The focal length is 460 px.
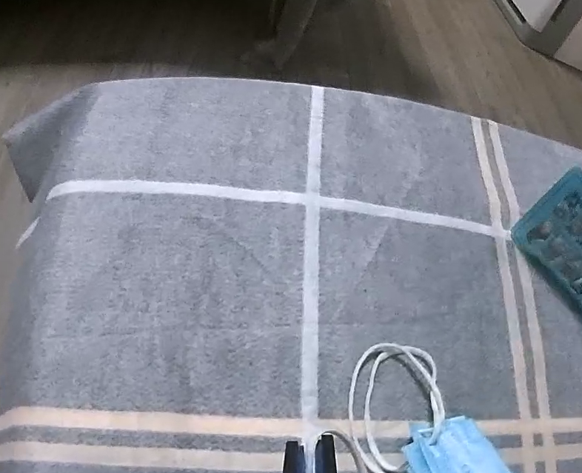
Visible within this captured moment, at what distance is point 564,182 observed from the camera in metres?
0.222

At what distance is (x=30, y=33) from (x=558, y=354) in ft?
2.852

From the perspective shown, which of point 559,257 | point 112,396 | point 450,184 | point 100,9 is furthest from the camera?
point 100,9

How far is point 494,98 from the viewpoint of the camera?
2.462 feet

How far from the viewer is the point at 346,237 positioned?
0.770 feet

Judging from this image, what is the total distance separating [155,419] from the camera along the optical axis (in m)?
0.170

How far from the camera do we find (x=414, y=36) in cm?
81.0

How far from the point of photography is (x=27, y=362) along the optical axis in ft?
0.566

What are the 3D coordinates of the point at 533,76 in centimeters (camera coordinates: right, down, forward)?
(50.4, -37.4, 84.7)

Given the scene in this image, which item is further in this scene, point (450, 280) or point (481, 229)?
point (481, 229)

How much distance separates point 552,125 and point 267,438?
82.9cm

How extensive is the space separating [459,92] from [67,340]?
0.733 metres

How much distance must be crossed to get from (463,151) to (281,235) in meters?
0.147

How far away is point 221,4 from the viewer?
2.477 ft

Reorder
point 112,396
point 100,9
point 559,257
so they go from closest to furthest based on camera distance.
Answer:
point 112,396 → point 559,257 → point 100,9

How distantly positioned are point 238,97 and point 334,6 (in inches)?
21.73

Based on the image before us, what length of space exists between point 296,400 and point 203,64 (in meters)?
0.584

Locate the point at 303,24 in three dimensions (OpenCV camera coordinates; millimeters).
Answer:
(14, -325, 638)

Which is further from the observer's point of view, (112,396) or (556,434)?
(556,434)

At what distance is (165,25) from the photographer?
697 millimetres

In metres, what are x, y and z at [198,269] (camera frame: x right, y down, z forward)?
(-0.043, 0.014, 0.211)

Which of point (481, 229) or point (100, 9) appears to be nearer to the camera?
point (481, 229)

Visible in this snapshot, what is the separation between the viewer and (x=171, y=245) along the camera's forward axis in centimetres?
21.5
